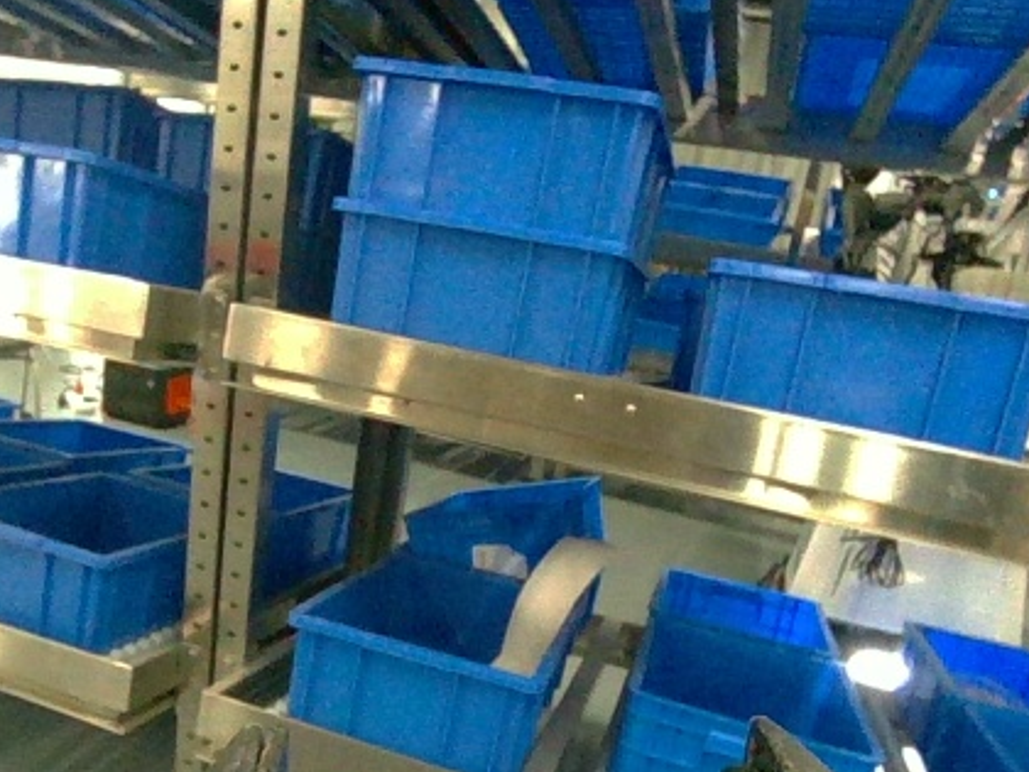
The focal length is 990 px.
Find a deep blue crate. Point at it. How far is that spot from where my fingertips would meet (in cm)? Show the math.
Where the fingertips would meet: at (509, 745), depth ≈ 10.0 cm
Deep blue crate: at (915, 363), depth ≈ 101.9 cm
Ahead = object depth - fingertip depth = 101.9 - 10.0 = 91.9 cm
Right of the fingertips ≈ 50.2 cm
Down from the fingertips ≈ -18.8 cm
Straight-line distance = sqrt(ahead^2 + right^2 + down^2) = sqrt(91.9^2 + 50.2^2 + (-18.8)^2) = 106.4 cm
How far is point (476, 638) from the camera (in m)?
1.796
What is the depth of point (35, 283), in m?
1.319
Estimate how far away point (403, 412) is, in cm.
118.0
